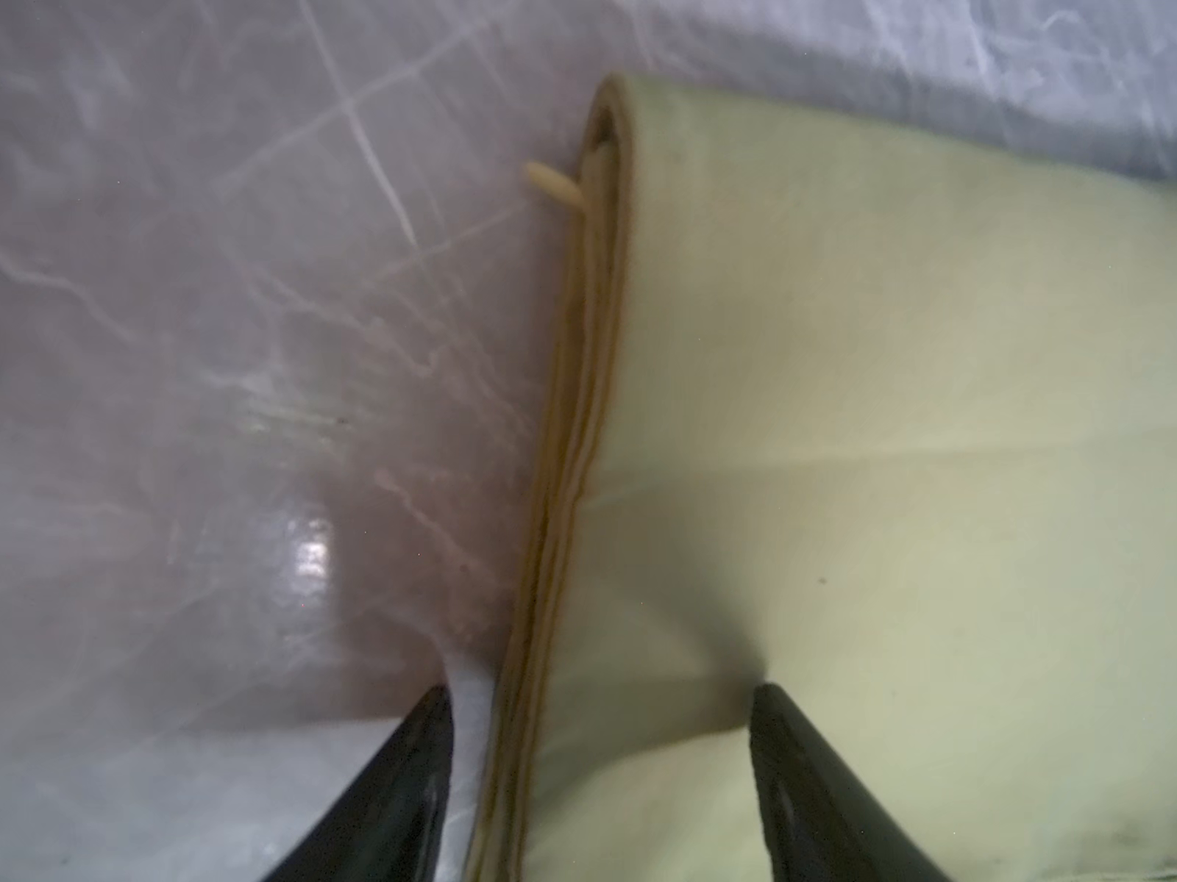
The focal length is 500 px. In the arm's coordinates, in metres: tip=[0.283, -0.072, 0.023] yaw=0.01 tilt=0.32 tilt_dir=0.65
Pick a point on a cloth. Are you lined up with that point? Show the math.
Cloth: at (1033, 574)
Where the gripper would land: (602, 718)
Error right in the image ≈ 0.093 m
Error up in the image ≈ 0.019 m
Image right, in the arm's axes = (cos(yaw), sin(yaw)) = (cos(0.01), sin(0.01)) = (1.000, 0.010)
Image up, in the arm's axes = (-sin(yaw), cos(yaw)) = (-0.010, 1.000)
Move = error right × image right + error up × image up = 0.093 × (1.000, 0.010) + 0.019 × (-0.010, 1.000) = (0.093, 0.020) m
New position = tip + move = (0.283, -0.072) + (0.093, 0.020) = (0.376, -0.052) m
Length of the move = √(0.093² + 0.020²) = 0.095 m
Lined up (within 0.02 m)? 0.095 ≥ 0.02, so no
